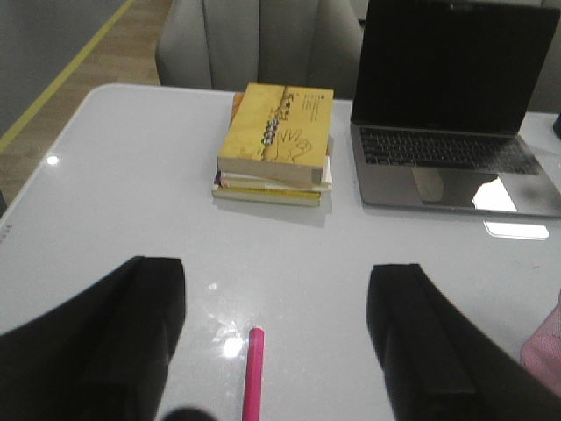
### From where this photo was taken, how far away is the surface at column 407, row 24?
Its depth is about 26.5 inches.

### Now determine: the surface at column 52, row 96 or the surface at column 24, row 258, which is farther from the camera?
The surface at column 52, row 96 lies farther out.

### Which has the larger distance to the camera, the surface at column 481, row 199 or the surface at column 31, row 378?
Looks like the surface at column 481, row 199.

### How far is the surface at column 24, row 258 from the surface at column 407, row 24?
Roughly 24.5 inches in a straight line.

